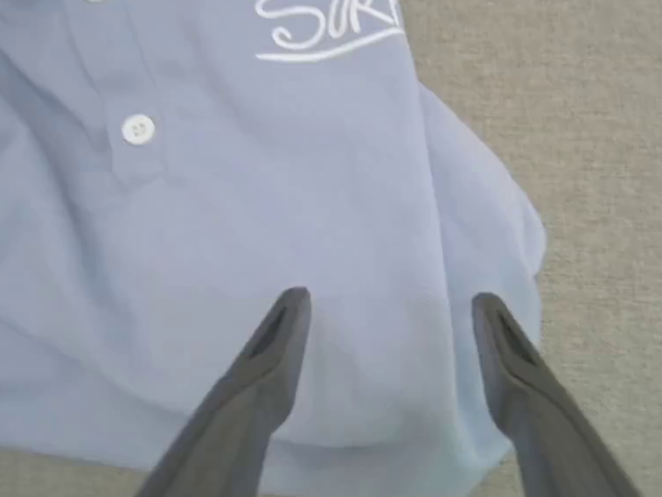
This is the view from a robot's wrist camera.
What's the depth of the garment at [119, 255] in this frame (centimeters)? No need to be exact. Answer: Approximately 16 centimeters.
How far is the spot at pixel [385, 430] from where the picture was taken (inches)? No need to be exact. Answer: It's roughly 5 inches from the lens.
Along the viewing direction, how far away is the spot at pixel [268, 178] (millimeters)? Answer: 147 millimeters or so.
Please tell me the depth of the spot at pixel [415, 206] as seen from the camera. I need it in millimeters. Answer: 127 millimeters or so.
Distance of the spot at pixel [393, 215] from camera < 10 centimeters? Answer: No.
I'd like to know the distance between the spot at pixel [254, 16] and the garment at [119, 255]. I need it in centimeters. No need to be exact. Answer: Around 10 centimeters.
